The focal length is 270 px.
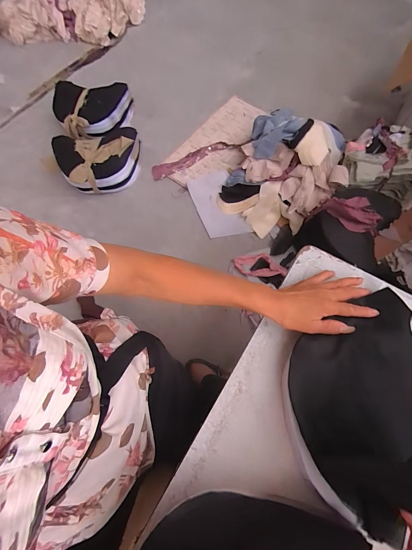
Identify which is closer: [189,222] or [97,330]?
[97,330]

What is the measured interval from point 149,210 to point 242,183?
359 millimetres

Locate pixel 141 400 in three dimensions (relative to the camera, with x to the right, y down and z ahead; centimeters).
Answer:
(-10.3, 20.1, 43.5)

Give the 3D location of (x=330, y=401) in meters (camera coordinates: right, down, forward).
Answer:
(0.161, 0.164, 0.352)

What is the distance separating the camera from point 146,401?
45.1cm

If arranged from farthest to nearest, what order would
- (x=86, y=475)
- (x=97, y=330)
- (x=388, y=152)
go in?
(x=388, y=152), (x=97, y=330), (x=86, y=475)

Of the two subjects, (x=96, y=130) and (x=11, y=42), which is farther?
(x=11, y=42)

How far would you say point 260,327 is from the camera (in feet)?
1.41

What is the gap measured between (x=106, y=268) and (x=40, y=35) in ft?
5.34

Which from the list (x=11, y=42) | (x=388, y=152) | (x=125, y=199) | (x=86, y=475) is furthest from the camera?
(x=11, y=42)

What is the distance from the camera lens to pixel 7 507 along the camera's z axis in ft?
0.69

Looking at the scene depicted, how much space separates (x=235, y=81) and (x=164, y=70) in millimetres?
386

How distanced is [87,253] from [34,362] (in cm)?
11.7

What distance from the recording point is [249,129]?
3.639 feet

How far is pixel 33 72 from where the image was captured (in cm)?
136.0

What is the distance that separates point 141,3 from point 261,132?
0.97m

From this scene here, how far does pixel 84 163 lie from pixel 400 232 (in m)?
1.11

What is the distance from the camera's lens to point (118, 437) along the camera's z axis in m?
0.38

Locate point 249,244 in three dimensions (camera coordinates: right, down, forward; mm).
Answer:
(154, -108, 967)

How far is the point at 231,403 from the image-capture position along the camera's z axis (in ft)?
1.28

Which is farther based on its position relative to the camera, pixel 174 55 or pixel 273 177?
pixel 174 55

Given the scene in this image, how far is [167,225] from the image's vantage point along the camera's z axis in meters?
1.00

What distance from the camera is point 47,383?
0.23 m
